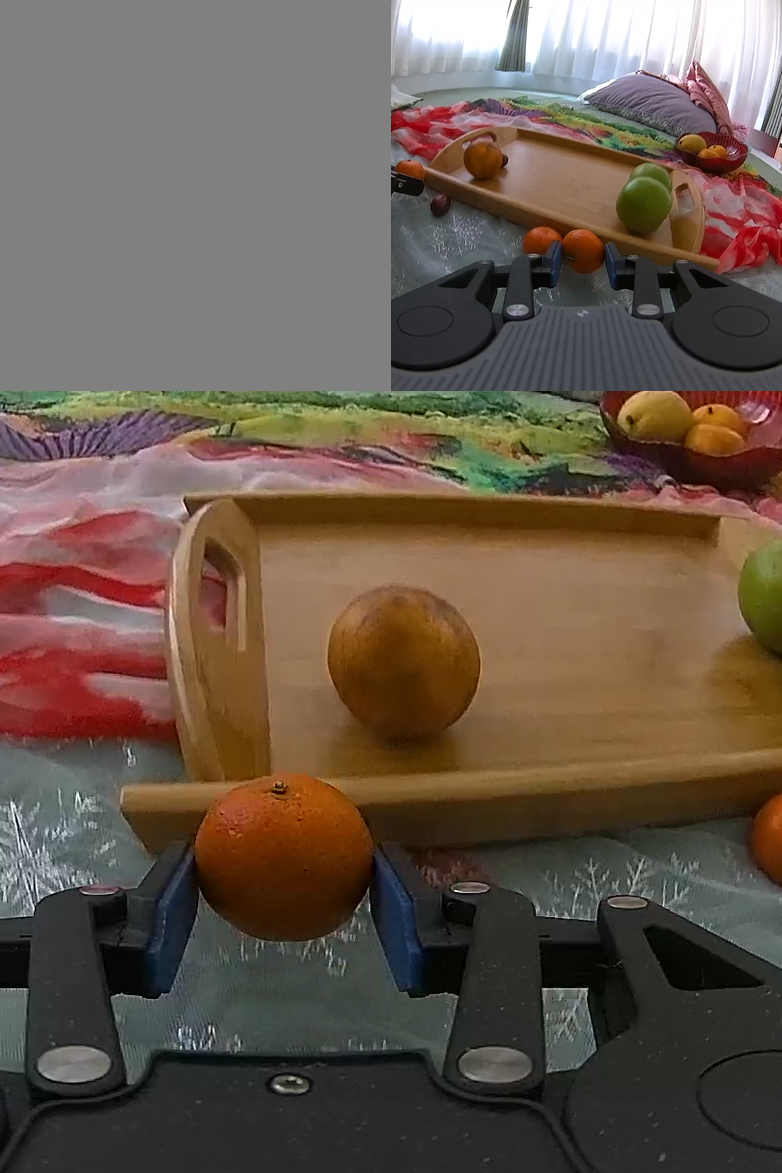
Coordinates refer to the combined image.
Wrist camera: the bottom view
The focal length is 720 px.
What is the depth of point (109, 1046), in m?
0.063
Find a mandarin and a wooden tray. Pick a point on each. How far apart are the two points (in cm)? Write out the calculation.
Mandarin: pixel (284, 859), depth ~ 12.9 cm
Wooden tray: pixel (582, 789), depth ~ 20.0 cm
Offset in the image plane ~ 8.8 cm
Depth offset = 20.0 - 12.9 = 7.1 cm
Distance = sqrt(offset in the image plane**2 + depth offset**2) = sqrt(8.8**2 + 7.1**2) = 11.3 cm
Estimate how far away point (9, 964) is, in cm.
9.1
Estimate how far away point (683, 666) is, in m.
0.286
